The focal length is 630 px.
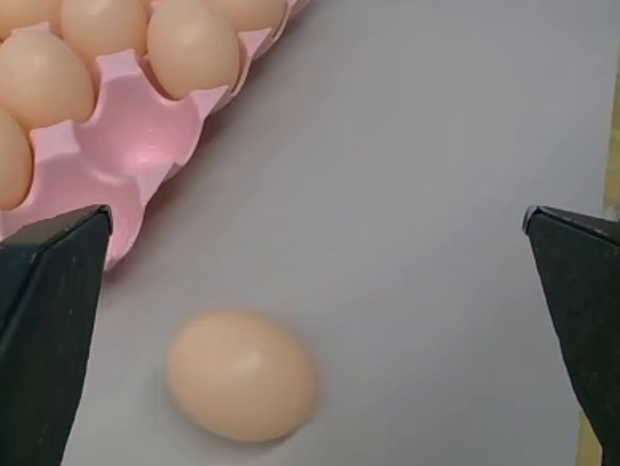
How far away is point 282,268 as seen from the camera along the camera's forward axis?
0.241 meters

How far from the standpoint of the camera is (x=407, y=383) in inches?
8.56

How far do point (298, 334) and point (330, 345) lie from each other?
1.2 cm

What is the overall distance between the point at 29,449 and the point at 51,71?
0.199 m

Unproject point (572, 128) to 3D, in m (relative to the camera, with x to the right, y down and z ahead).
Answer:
(0.124, -0.050, 0.305)

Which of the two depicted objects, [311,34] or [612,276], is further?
[311,34]

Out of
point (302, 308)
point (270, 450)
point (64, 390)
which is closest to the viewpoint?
point (64, 390)

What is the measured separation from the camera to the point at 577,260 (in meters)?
0.092

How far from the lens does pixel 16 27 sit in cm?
26.0

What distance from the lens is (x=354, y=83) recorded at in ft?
1.020

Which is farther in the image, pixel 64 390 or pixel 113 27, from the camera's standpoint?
pixel 113 27

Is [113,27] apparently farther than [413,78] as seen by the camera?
No

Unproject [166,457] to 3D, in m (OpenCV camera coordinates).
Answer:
(-0.045, 0.069, 0.194)

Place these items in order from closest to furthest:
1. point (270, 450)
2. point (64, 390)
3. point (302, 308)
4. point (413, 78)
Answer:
point (64, 390)
point (270, 450)
point (302, 308)
point (413, 78)

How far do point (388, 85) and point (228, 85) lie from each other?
9.1cm

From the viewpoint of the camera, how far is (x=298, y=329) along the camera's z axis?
0.226 metres

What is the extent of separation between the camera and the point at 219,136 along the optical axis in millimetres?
282

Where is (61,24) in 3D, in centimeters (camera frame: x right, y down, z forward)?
(-10.7, -9.0, 25.7)

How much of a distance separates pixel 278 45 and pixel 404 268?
0.147m

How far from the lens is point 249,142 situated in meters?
0.281

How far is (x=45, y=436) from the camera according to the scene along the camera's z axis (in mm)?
73

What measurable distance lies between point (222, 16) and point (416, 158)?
10.6 centimetres

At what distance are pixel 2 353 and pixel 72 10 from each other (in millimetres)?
231
